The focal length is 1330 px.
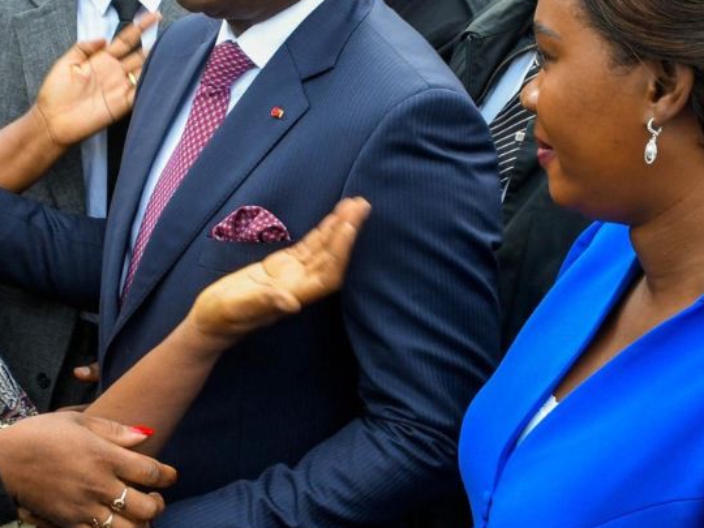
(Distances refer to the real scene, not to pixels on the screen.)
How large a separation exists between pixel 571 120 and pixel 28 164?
66.8 inches

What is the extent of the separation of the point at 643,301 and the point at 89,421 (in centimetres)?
98

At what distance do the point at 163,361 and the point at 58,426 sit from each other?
22 cm

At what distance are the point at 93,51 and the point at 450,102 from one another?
49.8 inches

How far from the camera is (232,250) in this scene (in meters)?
2.44

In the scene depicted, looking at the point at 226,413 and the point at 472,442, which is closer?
the point at 472,442

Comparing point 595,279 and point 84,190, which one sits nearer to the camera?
point 595,279

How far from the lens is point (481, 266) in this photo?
2.45 metres

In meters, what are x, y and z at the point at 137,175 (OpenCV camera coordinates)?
(-0.45, -0.19, 2.82)

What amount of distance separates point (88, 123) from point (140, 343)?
85 cm

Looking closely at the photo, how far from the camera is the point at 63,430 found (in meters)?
2.22

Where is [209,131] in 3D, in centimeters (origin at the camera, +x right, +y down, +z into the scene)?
(-29, -27, 272)

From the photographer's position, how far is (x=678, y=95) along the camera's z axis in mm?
1850

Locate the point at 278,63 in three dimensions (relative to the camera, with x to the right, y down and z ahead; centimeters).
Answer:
(-14, -38, 255)

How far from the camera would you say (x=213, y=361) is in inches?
92.3

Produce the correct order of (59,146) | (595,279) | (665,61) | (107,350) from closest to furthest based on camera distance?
(665,61) → (595,279) → (107,350) → (59,146)

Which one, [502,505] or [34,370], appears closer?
[502,505]

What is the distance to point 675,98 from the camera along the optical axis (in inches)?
72.9

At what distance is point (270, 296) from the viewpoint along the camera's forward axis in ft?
7.26

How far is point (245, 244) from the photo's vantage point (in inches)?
95.6

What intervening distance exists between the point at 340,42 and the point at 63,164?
43.1 inches

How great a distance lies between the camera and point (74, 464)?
221 cm

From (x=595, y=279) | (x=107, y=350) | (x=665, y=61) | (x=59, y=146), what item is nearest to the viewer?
(x=665, y=61)
